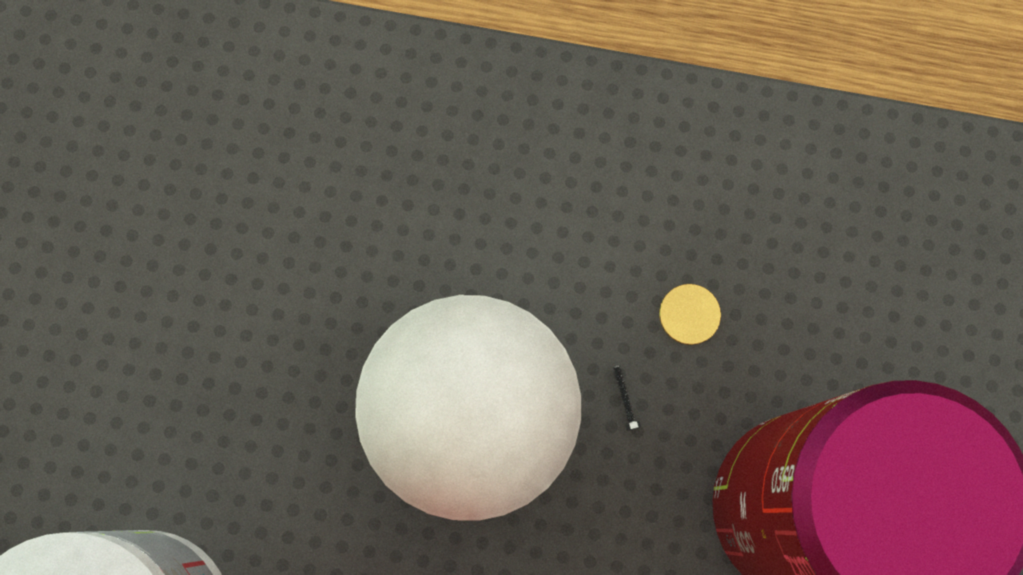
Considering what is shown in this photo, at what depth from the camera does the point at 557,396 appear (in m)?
0.405

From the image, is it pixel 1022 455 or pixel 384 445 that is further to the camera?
pixel 384 445

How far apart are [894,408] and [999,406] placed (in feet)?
0.479

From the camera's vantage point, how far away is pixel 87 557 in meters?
0.355

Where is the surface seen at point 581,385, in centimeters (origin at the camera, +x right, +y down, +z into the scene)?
(2.5, 3.5, 46.8)

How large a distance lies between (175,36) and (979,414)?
31.4cm

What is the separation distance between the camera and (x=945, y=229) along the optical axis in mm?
483

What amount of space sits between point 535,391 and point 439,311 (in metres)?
0.041

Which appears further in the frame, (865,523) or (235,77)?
(235,77)

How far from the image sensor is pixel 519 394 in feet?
1.296

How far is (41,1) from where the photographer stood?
48.6cm

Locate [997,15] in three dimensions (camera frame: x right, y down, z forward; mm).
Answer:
(554, -310, 1476)

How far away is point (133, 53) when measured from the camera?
1.588 feet

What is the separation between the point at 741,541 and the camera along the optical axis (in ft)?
1.373

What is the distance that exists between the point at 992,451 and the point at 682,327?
0.144 m

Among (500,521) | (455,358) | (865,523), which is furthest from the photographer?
(500,521)

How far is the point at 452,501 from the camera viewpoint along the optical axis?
40.3 centimetres
